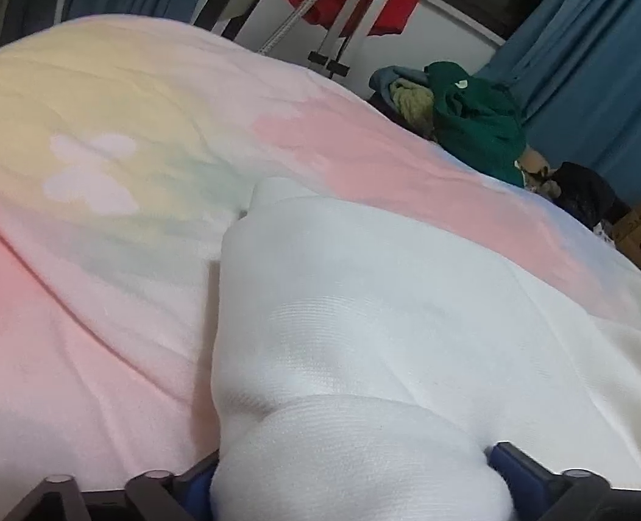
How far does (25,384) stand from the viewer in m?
0.13

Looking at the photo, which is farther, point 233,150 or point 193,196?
point 233,150

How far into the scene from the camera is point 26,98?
25.7 centimetres

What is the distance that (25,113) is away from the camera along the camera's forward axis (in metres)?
0.24

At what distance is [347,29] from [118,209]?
3.795 feet

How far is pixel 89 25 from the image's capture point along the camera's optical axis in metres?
0.39

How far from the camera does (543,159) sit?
154.0 centimetres

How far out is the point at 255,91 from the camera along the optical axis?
40.3 cm

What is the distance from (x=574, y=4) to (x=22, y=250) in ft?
5.55

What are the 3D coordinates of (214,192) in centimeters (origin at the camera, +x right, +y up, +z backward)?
(-6.4, 4.2, -27.2)

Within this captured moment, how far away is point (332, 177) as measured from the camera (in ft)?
1.23

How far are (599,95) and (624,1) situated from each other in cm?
41.8

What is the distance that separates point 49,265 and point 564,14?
1666 mm

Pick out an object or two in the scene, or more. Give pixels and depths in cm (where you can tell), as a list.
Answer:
- white clothing [395, 344]
- green garment [478, 113]: 124.5 cm
- bed [30, 283]: 16.4 cm

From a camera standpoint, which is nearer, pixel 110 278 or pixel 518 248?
pixel 110 278

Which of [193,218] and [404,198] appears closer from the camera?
[193,218]

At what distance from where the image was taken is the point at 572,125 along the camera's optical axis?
60.54 inches

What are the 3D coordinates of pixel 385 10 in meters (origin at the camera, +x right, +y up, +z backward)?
(0.160, 0.718, -1.144)
